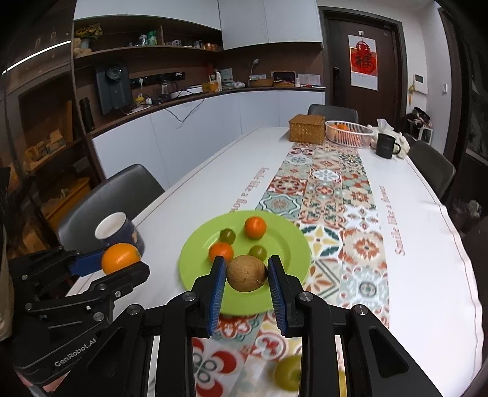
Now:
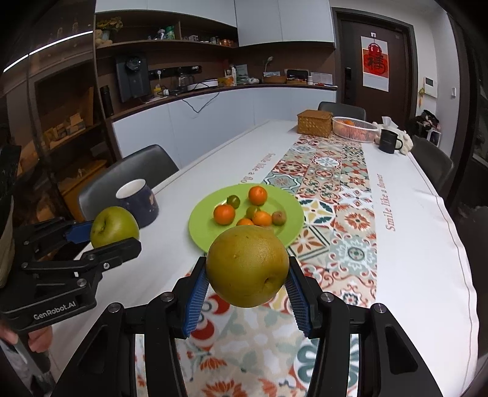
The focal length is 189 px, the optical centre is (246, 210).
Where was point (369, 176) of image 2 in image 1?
[372, 190]
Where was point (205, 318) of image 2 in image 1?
[211, 378]
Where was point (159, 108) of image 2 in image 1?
[142, 119]
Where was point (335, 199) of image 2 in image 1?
[340, 222]
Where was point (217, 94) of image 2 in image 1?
[202, 101]
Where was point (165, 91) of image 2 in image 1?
[148, 100]
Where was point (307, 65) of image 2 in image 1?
[294, 66]
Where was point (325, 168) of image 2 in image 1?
[325, 183]
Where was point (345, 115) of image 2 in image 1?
[337, 118]
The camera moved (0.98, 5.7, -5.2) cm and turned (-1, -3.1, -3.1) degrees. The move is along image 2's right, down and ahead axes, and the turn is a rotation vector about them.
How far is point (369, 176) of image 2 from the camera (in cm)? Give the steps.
In image 1: (372, 190)
Lens distortion: too large to triangulate
Depth ≈ 48.1 cm
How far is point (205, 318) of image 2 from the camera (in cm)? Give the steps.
In image 1: (211, 378)
Lens distortion: too large to triangulate
Depth ≈ 21.9 cm
